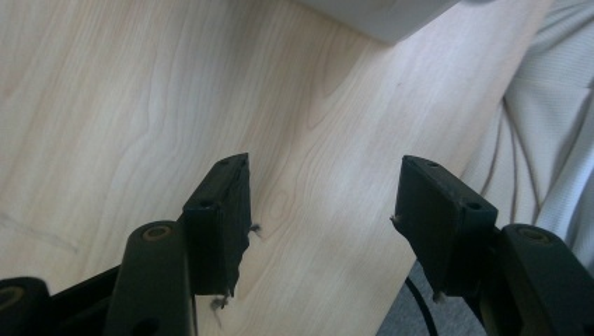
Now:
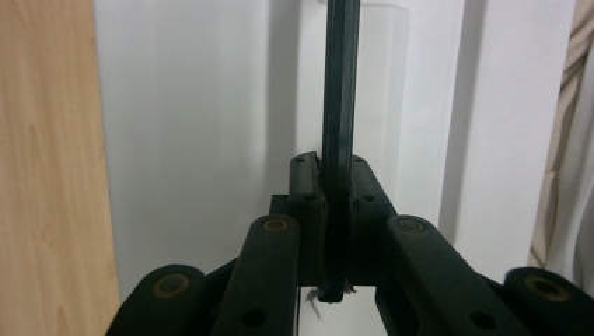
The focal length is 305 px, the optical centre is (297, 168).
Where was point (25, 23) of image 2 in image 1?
out of view
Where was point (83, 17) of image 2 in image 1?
out of view
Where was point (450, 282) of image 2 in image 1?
on the gripper
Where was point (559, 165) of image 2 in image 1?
out of view
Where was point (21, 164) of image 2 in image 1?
out of view
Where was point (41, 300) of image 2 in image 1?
out of view
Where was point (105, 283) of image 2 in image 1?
out of view
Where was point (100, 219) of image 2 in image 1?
out of view
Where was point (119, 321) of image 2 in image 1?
on the gripper
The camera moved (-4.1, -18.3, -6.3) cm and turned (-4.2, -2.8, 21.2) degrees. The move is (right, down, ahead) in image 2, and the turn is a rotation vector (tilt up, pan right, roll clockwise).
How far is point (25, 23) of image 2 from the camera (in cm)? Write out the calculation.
Match in image 1: out of view, so can't triangulate
Estimated depth ~ 24.5 cm
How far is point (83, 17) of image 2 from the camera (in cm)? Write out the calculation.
Match in image 1: out of view, so can't triangulate
Estimated depth ~ 24.4 cm
